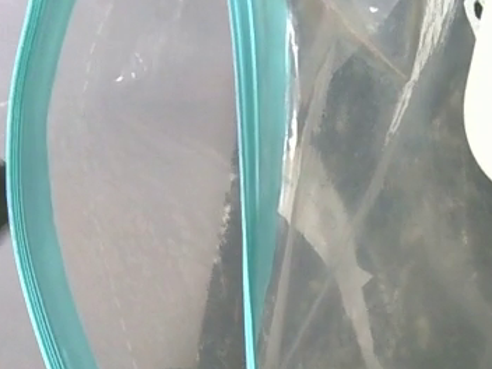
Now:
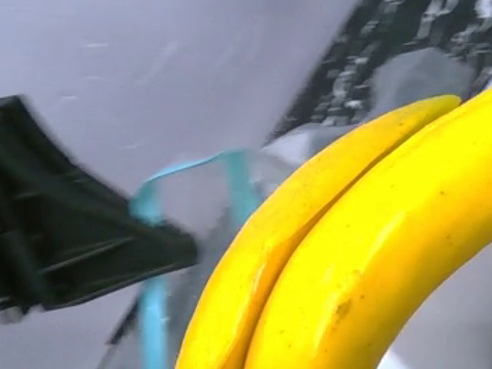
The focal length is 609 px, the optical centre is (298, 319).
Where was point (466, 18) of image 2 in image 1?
out of view
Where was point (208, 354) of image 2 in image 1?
moved
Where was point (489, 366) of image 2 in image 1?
out of view
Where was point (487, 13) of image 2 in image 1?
out of view
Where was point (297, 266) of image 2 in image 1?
out of view
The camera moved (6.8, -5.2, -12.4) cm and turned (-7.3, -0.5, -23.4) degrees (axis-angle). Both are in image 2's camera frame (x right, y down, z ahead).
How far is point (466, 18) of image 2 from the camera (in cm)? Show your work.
In image 1: out of view, so can't triangulate
Depth ≈ 54.1 cm
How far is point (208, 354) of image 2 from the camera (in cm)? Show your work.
In image 1: it moved, so can't triangulate
Depth ≈ 12.4 cm
